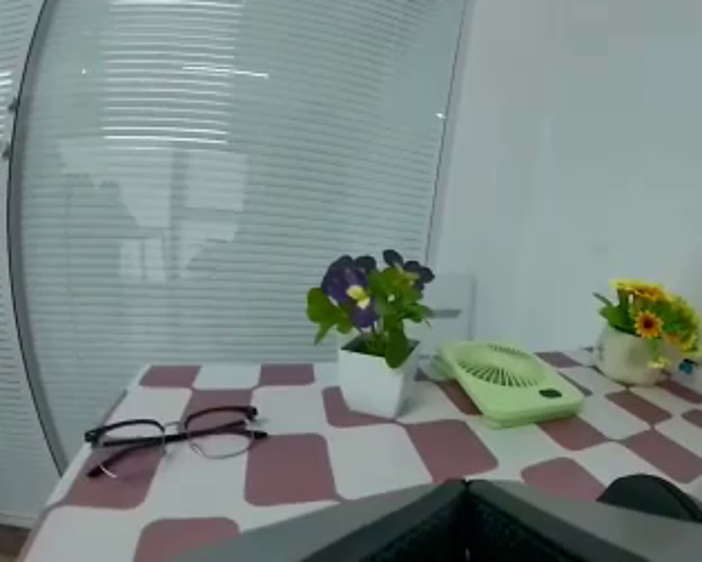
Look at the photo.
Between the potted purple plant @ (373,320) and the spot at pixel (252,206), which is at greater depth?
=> the spot at pixel (252,206)
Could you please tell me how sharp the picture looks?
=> The picture is a little soft and grainy, though the main objects are still easy to make out.
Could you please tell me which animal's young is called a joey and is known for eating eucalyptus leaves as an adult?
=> That is the koala.
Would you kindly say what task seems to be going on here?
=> The gripper is facing a tabletop of small items without holding any of them visibly, so the exact task isn't clear.
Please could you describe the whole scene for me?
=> A table with a checked pink and white covering holds a pair of dark-framed glasses, a purple flower in a white pot, a light green fan and a pot of yellow and orange flowers. Behind it are a glass panel with blinds and a plain pale wall. Dark gripper parts show at the bottom edge.
